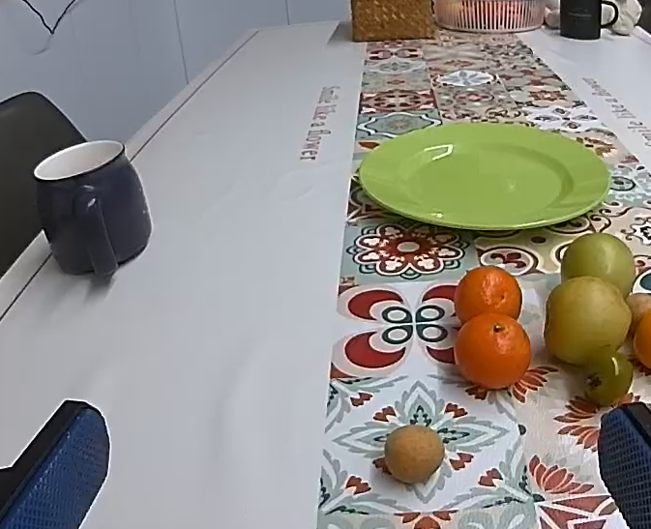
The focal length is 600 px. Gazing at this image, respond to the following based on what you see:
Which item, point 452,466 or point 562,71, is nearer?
point 452,466

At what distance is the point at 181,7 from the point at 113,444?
83.75 inches

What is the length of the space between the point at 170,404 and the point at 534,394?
0.201 m

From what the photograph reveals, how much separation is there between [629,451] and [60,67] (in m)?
1.522

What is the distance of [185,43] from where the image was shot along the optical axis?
7.061 feet

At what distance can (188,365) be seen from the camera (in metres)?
0.353

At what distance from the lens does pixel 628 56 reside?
890 mm

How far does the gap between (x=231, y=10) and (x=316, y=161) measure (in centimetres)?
174.9

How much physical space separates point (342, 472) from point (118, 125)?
158.3cm

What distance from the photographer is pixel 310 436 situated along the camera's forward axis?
0.296m

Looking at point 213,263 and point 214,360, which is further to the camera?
point 213,263

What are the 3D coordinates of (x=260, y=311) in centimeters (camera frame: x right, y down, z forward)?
(-4.3, 3.1, 39.2)

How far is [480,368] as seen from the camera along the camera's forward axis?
295 mm

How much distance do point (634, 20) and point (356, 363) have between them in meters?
1.129

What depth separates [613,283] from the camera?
318 millimetres

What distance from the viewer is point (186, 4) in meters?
2.076

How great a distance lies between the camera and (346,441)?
0.954ft

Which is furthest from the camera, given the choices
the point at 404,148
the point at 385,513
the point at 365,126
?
the point at 365,126

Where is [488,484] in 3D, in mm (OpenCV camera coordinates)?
(75, 103, 256)

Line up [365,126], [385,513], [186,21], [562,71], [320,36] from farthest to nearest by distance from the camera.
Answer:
1. [186,21]
2. [320,36]
3. [562,71]
4. [365,126]
5. [385,513]

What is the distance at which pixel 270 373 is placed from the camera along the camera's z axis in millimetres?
340

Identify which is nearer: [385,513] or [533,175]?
[385,513]

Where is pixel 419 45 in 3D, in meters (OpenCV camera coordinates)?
(0.167, -0.392, 1.008)
